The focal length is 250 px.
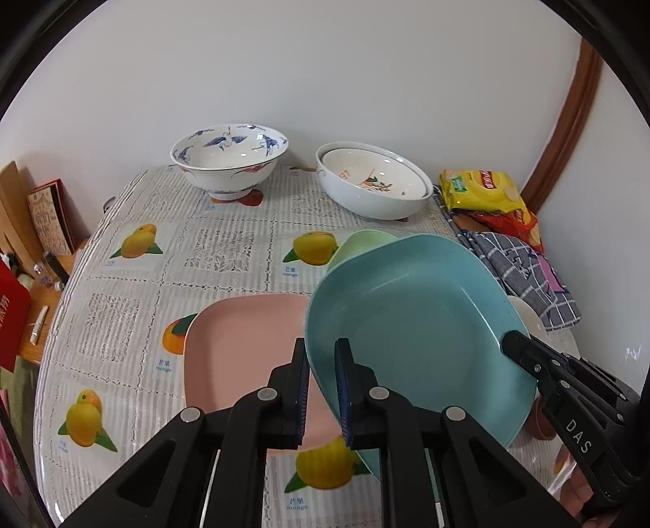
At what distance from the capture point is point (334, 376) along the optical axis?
119mm

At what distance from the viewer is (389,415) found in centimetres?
6.6

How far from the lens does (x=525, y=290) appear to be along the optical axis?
0.270 m

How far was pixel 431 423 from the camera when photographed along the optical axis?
67mm

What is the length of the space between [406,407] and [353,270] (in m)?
0.088

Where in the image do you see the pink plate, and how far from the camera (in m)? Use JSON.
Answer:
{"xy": [240, 345], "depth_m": 0.219}

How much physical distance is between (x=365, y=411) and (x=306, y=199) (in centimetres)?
35.7

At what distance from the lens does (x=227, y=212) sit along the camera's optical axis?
335 millimetres

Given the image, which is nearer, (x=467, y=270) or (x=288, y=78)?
(x=467, y=270)

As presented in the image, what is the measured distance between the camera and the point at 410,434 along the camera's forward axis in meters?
0.057

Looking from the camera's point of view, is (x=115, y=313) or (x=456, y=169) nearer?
(x=115, y=313)

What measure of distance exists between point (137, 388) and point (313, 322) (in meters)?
0.195

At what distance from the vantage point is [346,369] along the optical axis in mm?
93

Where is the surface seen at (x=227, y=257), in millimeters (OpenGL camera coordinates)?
(-112, 30, -285)

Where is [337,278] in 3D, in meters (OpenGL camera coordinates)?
(0.009, 0.002, -0.139)

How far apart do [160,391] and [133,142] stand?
48.7 centimetres

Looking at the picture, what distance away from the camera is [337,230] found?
347mm

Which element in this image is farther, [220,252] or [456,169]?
[456,169]
